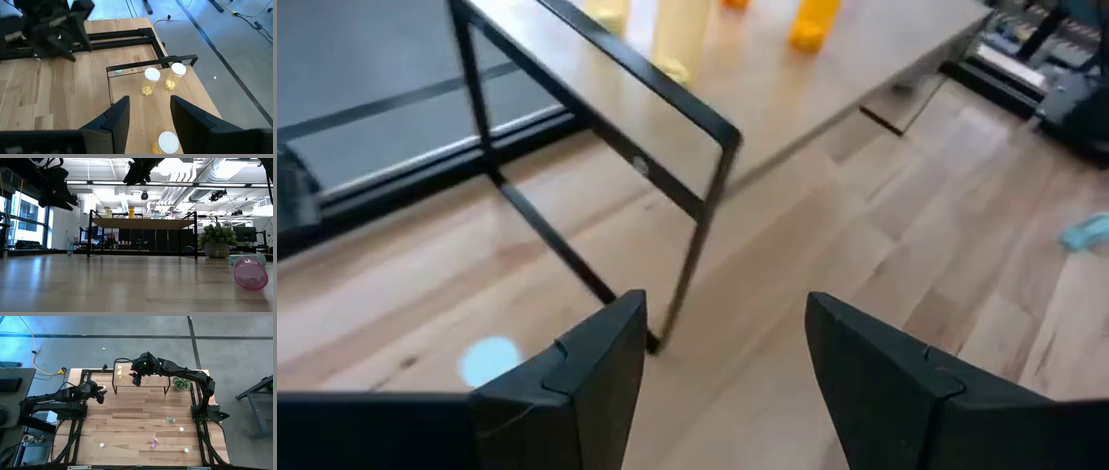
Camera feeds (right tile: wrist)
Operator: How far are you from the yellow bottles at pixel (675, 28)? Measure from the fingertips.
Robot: 13.9 centimeters
